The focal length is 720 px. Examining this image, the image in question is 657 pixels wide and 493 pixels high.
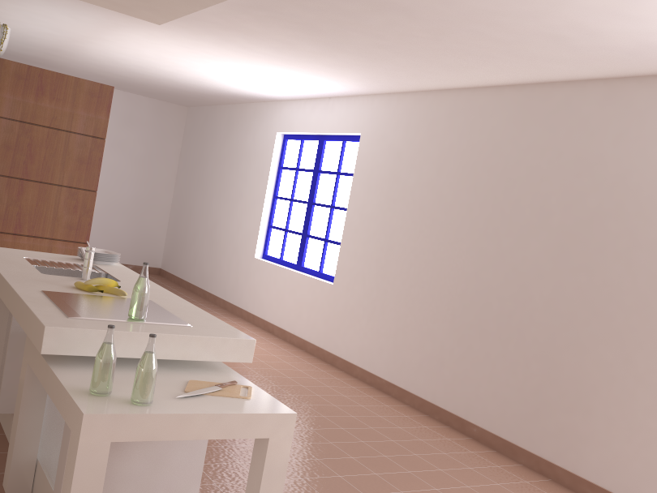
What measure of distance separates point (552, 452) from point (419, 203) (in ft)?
7.42

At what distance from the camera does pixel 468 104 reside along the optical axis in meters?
5.48

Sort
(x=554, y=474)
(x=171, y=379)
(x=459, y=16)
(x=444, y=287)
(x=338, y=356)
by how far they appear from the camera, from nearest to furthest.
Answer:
(x=171, y=379) → (x=459, y=16) → (x=554, y=474) → (x=444, y=287) → (x=338, y=356)

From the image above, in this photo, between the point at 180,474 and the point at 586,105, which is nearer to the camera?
the point at 180,474

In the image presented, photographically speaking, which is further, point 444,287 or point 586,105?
point 444,287

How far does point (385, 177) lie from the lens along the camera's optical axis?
6.26 metres

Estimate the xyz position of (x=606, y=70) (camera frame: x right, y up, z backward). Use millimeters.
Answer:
(1655, 1046, -4238)

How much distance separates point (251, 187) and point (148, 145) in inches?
105

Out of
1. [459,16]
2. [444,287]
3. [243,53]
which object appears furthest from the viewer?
[243,53]

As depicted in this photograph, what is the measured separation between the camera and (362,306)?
20.7ft

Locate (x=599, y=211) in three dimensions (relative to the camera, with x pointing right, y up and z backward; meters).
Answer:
(1.65, 0.22, -4.34)

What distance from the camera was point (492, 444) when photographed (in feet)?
15.7

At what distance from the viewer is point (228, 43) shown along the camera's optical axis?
558 centimetres

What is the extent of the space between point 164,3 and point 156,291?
1649 mm

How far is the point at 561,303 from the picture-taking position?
4480mm

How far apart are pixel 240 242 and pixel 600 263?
5.06 meters

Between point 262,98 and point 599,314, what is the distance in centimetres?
509

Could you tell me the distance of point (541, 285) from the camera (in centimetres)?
464

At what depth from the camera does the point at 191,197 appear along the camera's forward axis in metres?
10.1

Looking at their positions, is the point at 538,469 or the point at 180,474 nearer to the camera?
the point at 180,474

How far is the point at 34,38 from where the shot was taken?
23.4 feet

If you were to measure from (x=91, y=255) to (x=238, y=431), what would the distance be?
66.4 inches

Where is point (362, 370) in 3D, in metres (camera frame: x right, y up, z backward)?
(0.29, -1.07, -6.16)
